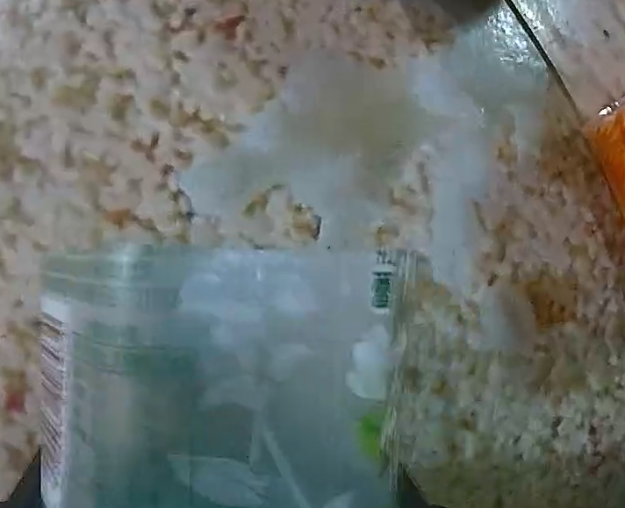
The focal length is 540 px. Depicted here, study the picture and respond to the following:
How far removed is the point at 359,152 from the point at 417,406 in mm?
56

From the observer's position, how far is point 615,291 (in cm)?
12.3

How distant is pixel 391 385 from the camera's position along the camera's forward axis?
0.078 m

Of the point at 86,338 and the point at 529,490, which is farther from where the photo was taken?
the point at 529,490

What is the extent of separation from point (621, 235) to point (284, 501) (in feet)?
0.357

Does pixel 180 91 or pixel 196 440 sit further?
pixel 180 91

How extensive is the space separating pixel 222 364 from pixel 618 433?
0.390 feet

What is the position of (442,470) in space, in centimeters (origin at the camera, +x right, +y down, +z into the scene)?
(3.2, 4.9, 11.6)

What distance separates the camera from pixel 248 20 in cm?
10.8

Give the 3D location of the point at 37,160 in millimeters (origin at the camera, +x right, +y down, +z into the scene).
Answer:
(-57, -21, 101)

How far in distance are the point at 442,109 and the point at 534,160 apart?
0.025m

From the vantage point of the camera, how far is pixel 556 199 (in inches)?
4.70

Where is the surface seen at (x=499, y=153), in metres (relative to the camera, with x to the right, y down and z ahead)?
(0.043, -0.023, 0.117)

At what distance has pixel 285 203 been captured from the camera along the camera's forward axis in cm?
11.0

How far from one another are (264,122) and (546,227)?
0.069 m

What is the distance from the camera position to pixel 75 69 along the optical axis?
102 millimetres

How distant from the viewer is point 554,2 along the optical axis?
0.120m

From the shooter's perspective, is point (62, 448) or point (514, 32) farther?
point (514, 32)

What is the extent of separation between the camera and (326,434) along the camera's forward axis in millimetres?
68

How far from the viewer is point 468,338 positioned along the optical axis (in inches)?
4.57

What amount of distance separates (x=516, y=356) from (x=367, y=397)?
0.061 meters
